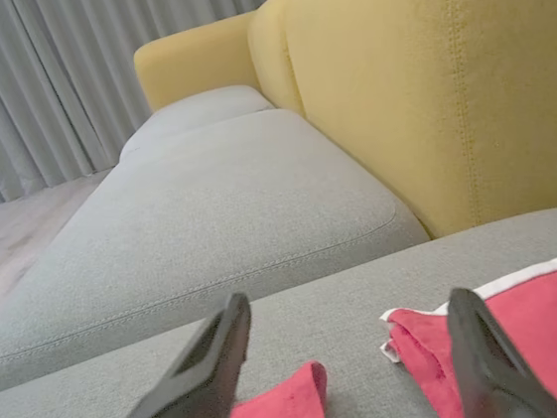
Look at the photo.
(1) Measure the straight-line distance from the surface at (18, 263) to the yellow backrest at (480, 50). Give it in centimetres.
Solution: 208 centimetres
(2) How far does the camera sit from the yellow backrest at (480, 50)? Give it in centimetres.
Solution: 46 centimetres
(3) Where along the depth axis is the surface at (173, 57), counting from the camera? Give it in centimetres.
Solution: 270 centimetres
(4) I'm trying to figure out how much farther back the surface at (18, 263) is than the surface at (356, 16). Any idea? Give it in centimetres.
Solution: 139 centimetres
(5) Along the viewing direction, how far away is the surface at (260, 211)? Give it in centimetres.
Solution: 62 centimetres
(6) Please determine how far apart the surface at (260, 211) and the surface at (356, 16) are. Give it in centimetres.
Solution: 31 centimetres
(7) the depth at the surface at (242, 43)? Give it in centimetres.
Solution: 264 centimetres
(8) The surface at (112, 46) closer than the surface at (34, 323)? Write 1 for yes and 0 for no.
Solution: 0
